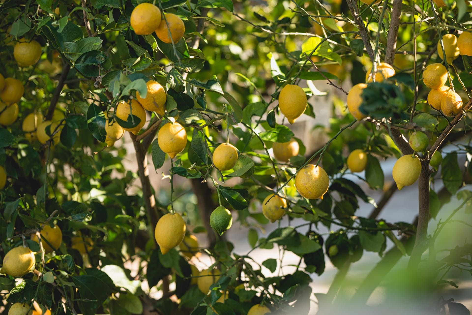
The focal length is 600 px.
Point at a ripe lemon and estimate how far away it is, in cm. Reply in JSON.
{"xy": [169, 231], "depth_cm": 116.3}
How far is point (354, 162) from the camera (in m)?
1.534
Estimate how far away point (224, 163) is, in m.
1.069
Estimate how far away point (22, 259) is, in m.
1.185
